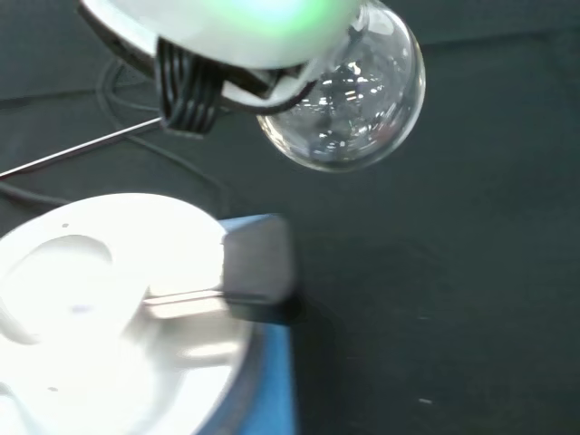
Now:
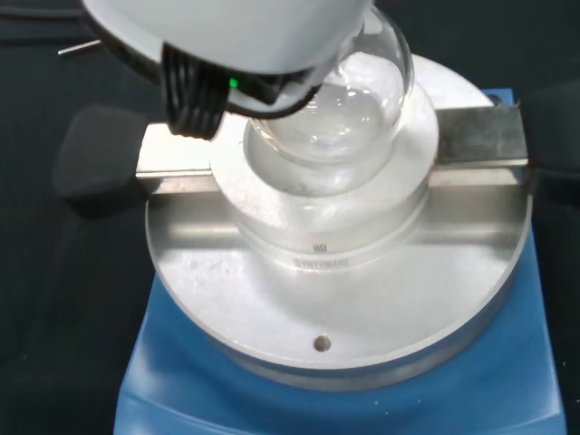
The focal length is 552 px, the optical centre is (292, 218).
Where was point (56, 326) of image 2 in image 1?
out of view
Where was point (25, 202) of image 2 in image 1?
out of view
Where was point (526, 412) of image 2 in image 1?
out of view
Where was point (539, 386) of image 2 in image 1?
out of view
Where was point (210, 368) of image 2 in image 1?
out of view
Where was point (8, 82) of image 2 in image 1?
out of view
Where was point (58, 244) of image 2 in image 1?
out of view
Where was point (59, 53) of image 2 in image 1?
out of view
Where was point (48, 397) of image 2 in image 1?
out of view
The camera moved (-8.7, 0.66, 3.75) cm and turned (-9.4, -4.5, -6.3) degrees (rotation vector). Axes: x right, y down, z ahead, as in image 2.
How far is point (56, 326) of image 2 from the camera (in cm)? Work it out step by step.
Match in image 1: out of view, so can't triangulate
Estimated depth: about 29.0 cm
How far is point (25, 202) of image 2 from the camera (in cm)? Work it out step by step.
Match in image 1: out of view, so can't triangulate
Estimated depth: about 33.3 cm
